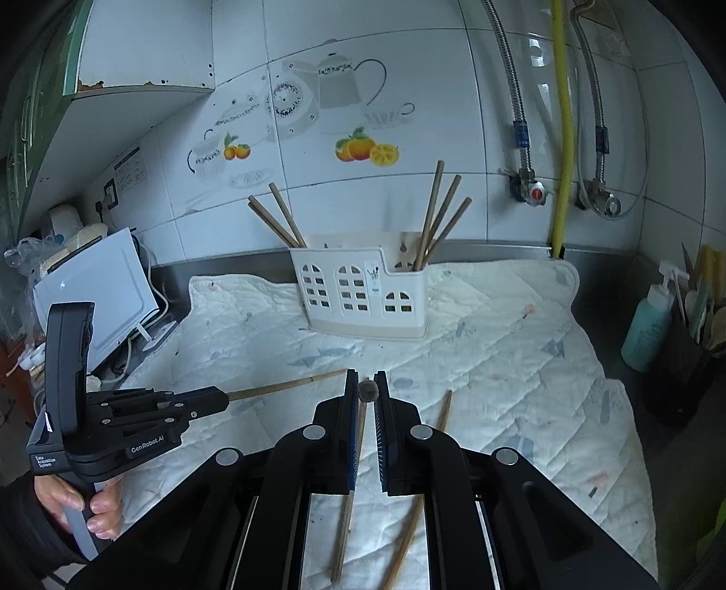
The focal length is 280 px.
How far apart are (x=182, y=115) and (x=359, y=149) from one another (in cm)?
40.7

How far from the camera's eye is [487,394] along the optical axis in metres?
0.287

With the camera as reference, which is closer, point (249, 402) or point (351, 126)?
point (249, 402)

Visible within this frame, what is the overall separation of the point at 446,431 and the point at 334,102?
47.6 cm

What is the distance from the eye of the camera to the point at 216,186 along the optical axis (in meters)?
0.469

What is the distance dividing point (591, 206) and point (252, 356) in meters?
0.580

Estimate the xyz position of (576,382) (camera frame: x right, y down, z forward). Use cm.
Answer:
(26.5, 9.1, 26.1)

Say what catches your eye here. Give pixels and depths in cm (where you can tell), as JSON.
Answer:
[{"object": "teal soap bottle", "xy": [645, 331]}, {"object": "dark utensil cup", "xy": [681, 372]}, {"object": "white appliance", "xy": [100, 291]}, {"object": "holder", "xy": [363, 291], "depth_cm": 38.0}]

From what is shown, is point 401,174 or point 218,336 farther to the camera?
point 218,336

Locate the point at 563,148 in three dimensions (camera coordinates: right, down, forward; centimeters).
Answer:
(29.5, -23.5, 27.8)

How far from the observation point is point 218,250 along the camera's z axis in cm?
55.1

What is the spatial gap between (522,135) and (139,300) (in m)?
0.841

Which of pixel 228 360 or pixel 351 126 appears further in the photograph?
pixel 228 360

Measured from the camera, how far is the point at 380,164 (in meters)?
0.391

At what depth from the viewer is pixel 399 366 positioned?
0.355m

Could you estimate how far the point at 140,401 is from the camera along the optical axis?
16.6 centimetres

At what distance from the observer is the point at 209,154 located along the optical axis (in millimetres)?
434

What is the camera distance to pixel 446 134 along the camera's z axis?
0.343 m
